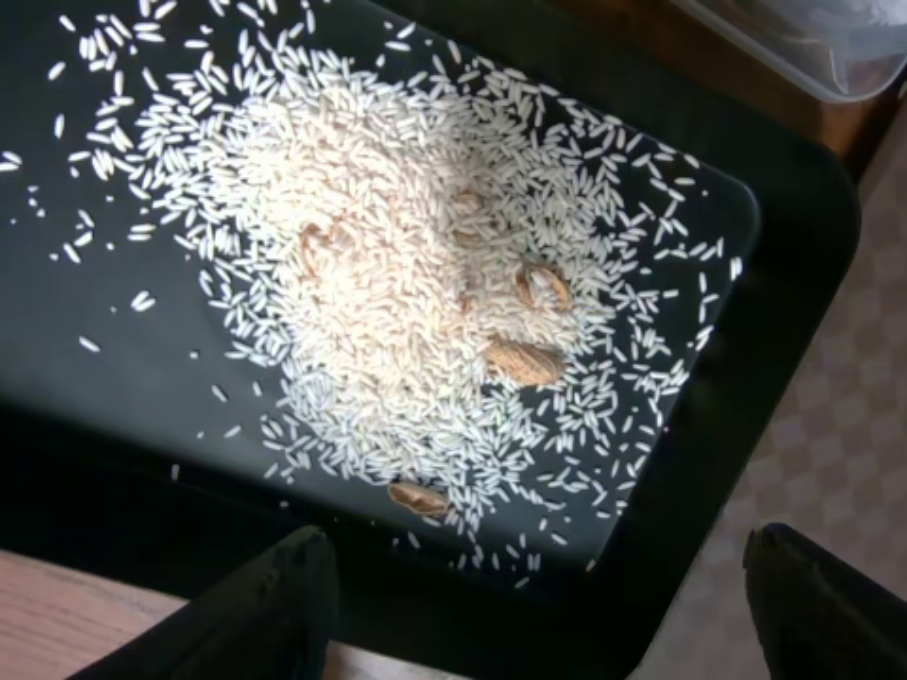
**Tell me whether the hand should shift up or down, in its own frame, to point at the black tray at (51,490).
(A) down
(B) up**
(A) down

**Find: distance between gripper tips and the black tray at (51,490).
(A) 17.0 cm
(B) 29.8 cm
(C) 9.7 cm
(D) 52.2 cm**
(A) 17.0 cm

